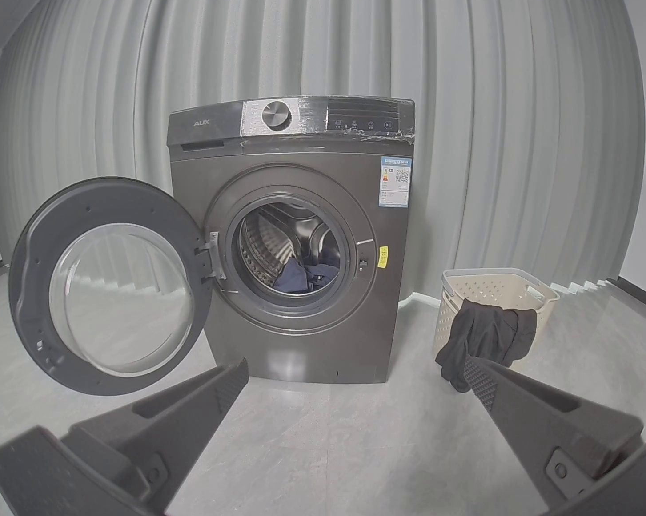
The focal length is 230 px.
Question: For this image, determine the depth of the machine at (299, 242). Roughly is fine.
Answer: Around 87 centimeters.

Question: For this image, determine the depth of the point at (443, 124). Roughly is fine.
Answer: Around 89 centimeters.

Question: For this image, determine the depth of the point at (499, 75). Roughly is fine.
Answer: Around 70 centimeters.

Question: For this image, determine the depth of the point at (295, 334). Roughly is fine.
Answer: Around 66 centimeters.

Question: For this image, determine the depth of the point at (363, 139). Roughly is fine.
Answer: Around 44 centimeters.

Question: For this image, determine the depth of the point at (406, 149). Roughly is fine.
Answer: Around 45 centimeters.

